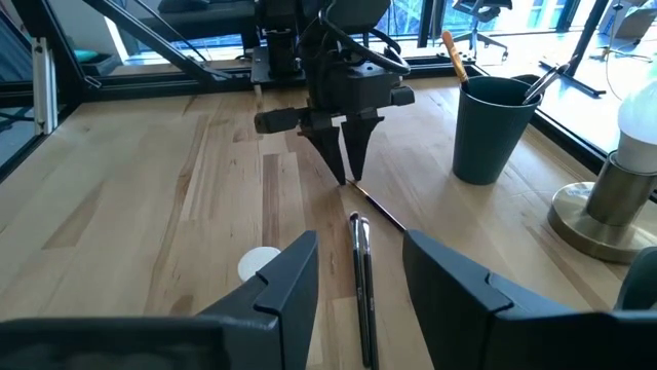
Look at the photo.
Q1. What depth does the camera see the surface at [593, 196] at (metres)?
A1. Close to 0.318 m.

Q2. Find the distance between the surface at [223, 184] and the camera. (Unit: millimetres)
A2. It's about 399 mm away.

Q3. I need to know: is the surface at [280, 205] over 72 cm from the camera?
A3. no

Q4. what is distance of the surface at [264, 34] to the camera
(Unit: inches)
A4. 22.8 in, roughly.

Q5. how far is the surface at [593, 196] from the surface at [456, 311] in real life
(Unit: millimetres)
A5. I'd say 334 mm.

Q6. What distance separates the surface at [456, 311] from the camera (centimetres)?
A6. The surface at [456, 311] sits about 7.0 cm away.

